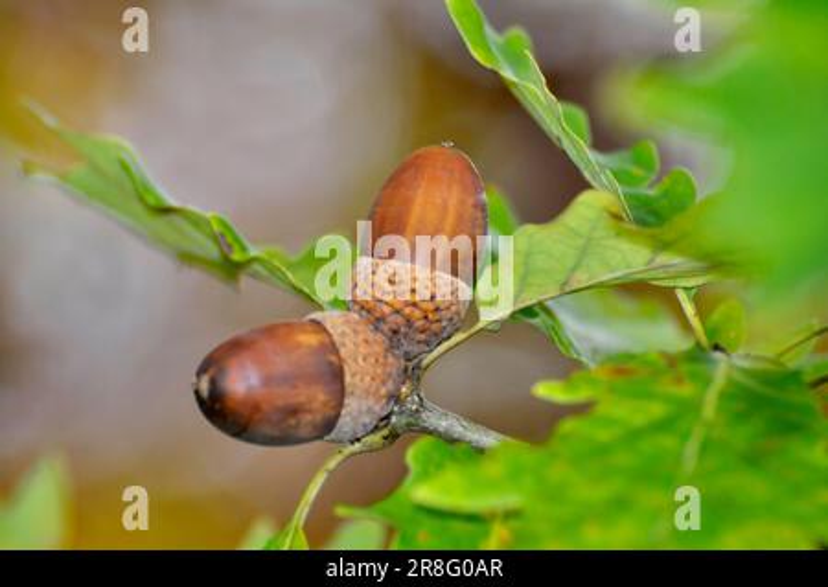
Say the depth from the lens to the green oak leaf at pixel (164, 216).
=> 22 cm
